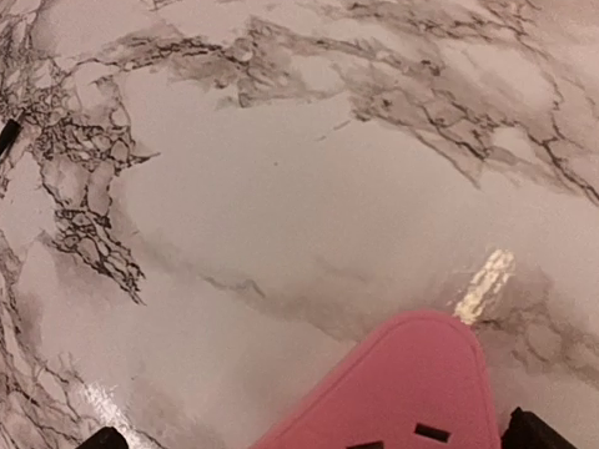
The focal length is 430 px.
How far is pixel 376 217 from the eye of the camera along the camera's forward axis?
12.8 cm

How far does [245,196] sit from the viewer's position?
0.476 ft

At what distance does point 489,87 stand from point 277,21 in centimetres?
8.9

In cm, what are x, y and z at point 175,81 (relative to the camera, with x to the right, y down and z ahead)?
(-5.3, -6.1, 17.4)

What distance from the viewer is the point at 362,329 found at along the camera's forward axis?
4.72 inches

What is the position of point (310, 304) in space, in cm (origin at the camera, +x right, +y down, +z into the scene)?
(0.3, 2.4, 12.7)

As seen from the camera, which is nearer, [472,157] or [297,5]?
[472,157]

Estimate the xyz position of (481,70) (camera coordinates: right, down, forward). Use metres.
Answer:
(0.061, -0.053, 0.131)

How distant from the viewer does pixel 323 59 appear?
0.152m

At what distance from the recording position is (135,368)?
5.51 inches

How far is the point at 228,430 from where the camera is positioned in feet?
0.404

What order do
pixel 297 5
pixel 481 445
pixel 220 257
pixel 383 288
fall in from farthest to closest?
pixel 297 5, pixel 220 257, pixel 383 288, pixel 481 445

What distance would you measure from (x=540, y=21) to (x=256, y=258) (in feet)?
0.436

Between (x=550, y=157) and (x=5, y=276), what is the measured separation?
0.772ft

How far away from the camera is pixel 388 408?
0.272 ft

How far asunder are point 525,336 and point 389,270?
0.044m

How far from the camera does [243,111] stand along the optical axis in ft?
0.512

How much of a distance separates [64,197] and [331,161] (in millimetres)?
124

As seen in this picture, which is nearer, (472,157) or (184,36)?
(472,157)

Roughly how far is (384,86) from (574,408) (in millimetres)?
117

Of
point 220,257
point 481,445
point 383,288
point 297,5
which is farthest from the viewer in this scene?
point 297,5

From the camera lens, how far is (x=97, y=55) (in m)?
0.202

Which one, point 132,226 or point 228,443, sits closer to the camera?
point 228,443
